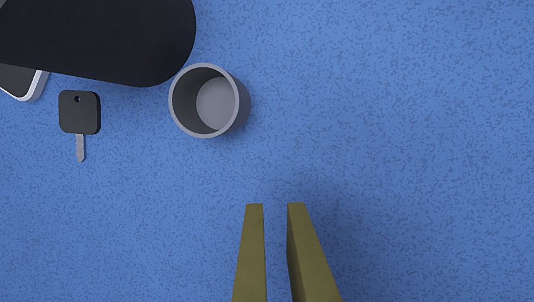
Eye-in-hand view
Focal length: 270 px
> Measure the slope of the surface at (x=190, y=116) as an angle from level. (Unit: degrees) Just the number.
88
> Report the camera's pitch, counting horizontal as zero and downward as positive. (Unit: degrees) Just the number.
79
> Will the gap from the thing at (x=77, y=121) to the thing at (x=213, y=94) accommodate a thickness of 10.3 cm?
No
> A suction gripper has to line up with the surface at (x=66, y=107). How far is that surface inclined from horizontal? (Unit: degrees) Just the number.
0
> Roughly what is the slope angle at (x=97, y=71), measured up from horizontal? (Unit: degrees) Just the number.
90
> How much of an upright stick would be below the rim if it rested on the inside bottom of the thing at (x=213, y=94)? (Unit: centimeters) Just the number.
2.7
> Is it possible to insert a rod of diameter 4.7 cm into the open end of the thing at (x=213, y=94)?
No
